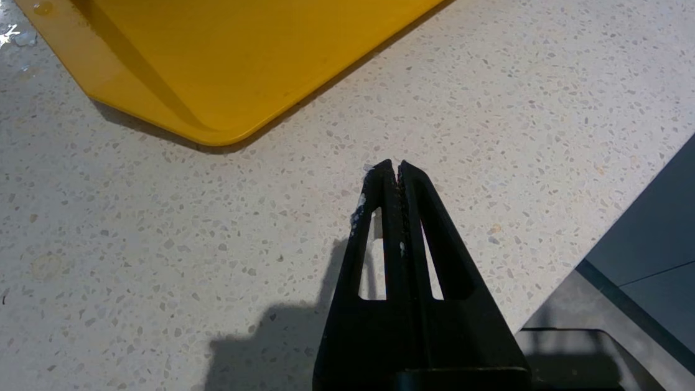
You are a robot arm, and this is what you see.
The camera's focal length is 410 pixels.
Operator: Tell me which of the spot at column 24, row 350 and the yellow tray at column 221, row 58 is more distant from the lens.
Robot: yellow tray at column 221, row 58
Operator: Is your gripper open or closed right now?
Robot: It is closed.
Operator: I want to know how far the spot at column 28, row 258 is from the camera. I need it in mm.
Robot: 210
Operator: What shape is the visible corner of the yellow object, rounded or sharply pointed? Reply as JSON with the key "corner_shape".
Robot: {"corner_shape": "rounded"}
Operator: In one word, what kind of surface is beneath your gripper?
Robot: Countertop
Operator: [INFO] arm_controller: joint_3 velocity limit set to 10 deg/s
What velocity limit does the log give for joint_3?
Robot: The velocity limit for joint_3 is 10 deg/s.
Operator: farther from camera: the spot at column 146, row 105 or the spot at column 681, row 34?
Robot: spot at column 681, row 34
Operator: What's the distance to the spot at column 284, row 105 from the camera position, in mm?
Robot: 232
